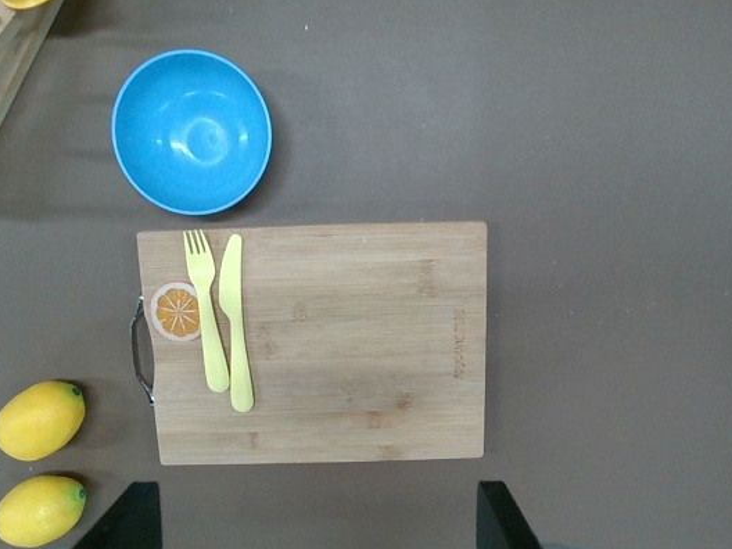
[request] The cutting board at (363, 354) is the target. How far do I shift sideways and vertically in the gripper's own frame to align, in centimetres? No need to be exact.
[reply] 2 centimetres to the right and 3 centimetres down
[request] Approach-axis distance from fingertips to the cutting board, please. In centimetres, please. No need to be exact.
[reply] About 36 centimetres
